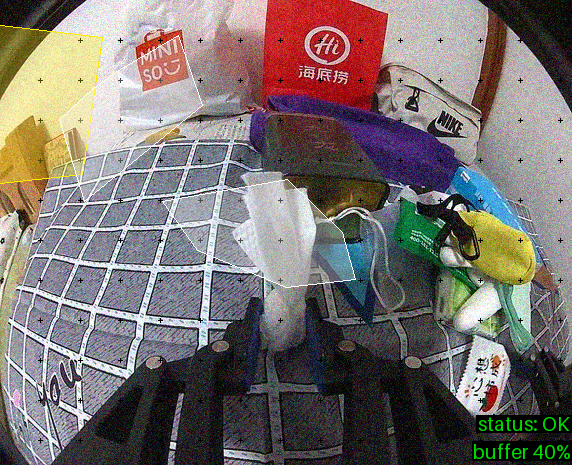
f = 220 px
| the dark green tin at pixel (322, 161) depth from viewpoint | 5 inches. |
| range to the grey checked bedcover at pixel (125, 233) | 6 inches. |
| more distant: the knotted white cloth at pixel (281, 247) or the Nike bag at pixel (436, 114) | The Nike bag. |
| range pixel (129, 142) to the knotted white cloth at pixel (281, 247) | 14 inches. |
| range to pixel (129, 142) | 11 inches. |
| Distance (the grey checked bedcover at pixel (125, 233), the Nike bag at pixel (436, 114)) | 23 inches. |
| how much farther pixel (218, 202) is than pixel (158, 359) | 4 inches. |
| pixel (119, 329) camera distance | 4 inches. |
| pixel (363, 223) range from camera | 6 inches. |
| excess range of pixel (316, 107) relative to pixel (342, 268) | 8 inches. |
